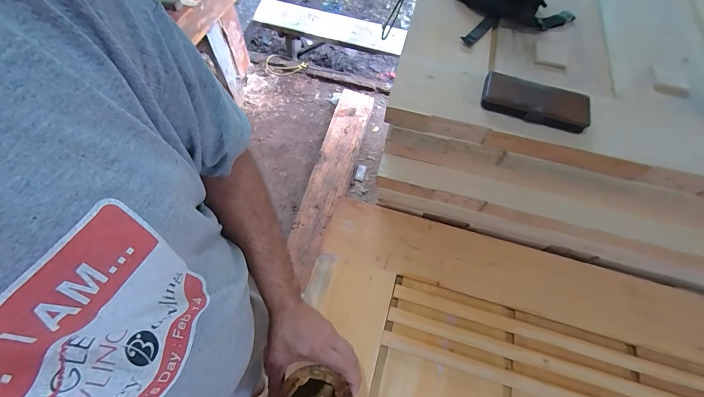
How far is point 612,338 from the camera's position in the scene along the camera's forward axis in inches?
22.71

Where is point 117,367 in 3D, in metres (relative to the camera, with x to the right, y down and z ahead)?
(-0.162, 0.116, 0.216)

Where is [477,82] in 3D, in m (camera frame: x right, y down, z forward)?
(0.218, -0.203, 0.547)

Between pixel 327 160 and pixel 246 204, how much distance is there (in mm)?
1326

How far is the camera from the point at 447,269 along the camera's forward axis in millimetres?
630

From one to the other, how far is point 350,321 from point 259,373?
0.183 metres

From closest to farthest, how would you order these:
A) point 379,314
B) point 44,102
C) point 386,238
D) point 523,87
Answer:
1. point 44,102
2. point 523,87
3. point 379,314
4. point 386,238

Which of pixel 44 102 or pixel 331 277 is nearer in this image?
pixel 44 102

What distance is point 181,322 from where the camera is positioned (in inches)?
10.59

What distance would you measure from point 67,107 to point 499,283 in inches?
26.07

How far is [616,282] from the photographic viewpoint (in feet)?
2.008

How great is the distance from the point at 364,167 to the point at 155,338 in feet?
5.194

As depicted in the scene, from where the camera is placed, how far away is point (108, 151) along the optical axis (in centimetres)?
19.1

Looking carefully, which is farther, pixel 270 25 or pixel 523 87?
pixel 270 25

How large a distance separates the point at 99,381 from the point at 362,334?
42.7 centimetres

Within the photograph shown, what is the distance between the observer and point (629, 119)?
1.726 ft

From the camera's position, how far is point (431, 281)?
2.030 feet

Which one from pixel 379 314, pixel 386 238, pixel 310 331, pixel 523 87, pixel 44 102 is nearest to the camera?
pixel 44 102

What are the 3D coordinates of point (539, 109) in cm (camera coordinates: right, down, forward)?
(30.3, -14.4, 50.6)

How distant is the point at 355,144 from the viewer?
5.858 ft

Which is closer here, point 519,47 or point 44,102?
point 44,102

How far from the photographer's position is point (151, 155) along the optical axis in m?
0.222

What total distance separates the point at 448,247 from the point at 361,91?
1620 millimetres
